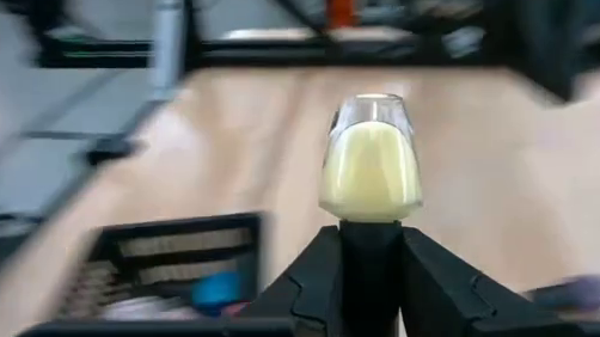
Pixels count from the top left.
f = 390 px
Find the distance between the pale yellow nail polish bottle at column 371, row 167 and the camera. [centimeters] 9.3 centimeters
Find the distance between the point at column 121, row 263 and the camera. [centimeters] 25.9 centimeters
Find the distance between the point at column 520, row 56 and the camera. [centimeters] 24.3 centimeters
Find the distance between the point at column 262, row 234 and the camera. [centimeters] 24.4 centimeters
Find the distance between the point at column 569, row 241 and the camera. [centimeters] 27.6 centimeters
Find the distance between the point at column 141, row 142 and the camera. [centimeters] 44.5 centimeters
